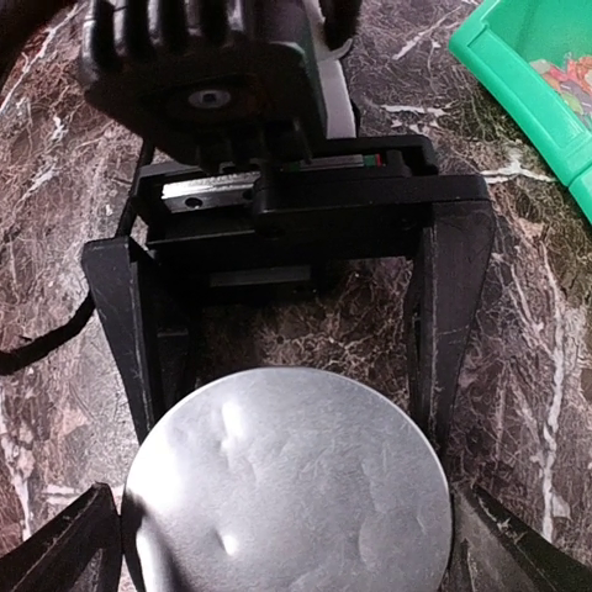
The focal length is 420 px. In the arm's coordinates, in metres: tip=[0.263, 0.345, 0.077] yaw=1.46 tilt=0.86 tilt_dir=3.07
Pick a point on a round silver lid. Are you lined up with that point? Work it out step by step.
Round silver lid: pixel (284, 477)
Where the gripper would land if lowered vertically: (283, 511)
Error right in the picture ≈ 0.000 m
Error up in the picture ≈ 0.008 m
Picture right, in the arm's axes = (cos(yaw), sin(yaw)) = (cos(1.46), sin(1.46)) = (0.111, 0.994)
Picture up, in the arm's axes = (-sin(yaw), cos(yaw)) = (-0.994, 0.111)
Move = error right * picture right + error up * picture up = 0.000 * (0.111, 0.994) + 0.008 * (-0.994, 0.111) = (-0.008, 0.001) m
New position = tip + move = (0.263, 0.345) + (-0.008, 0.001) = (0.255, 0.346) m
Distance to move = sqrt((-0.008)^2 + 0.001^2) = 0.008 m
Lined up (within 0.02 m)? 0.008 < 0.02, so yes
